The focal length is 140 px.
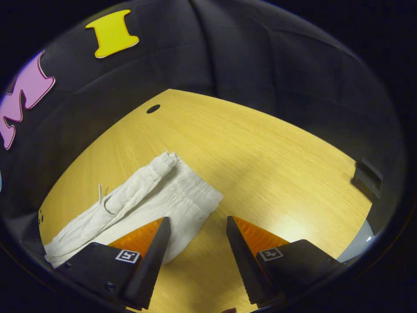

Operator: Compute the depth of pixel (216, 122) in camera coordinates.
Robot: 10.6 inches
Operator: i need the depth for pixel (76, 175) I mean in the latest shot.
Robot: 12.2 inches
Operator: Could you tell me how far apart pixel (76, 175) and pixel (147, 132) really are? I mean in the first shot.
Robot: 12.7 inches
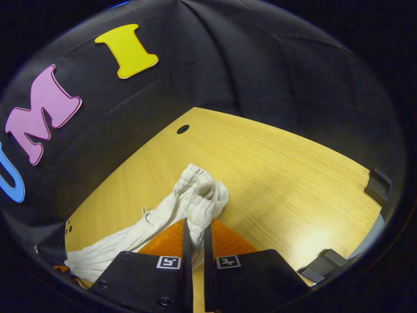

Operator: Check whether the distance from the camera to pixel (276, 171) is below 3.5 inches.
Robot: No
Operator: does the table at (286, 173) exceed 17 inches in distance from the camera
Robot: No
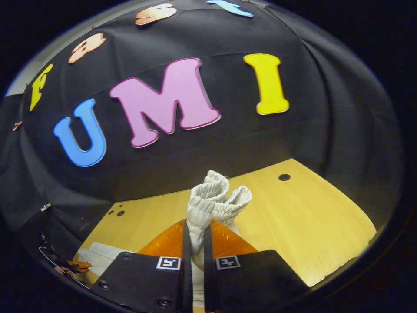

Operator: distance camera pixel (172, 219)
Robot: 19.6 inches
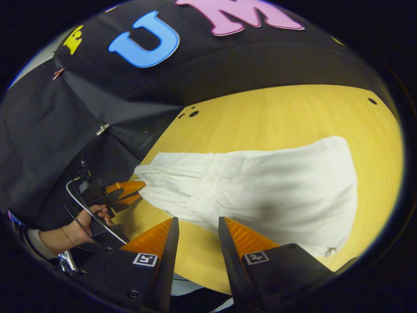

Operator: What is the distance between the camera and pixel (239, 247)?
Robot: 3.4 inches
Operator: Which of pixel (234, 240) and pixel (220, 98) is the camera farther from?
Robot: Pixel (220, 98)
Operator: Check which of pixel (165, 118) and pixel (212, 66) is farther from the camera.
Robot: Pixel (165, 118)
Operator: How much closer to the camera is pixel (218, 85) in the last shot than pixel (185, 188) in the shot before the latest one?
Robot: 4.4 inches
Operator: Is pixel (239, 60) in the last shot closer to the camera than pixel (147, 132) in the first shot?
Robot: No
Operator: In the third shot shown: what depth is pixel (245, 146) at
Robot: 23.3 inches
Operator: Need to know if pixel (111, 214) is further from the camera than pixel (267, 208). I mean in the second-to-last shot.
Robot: Yes
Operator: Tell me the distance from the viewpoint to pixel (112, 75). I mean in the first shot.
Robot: 12.6 inches
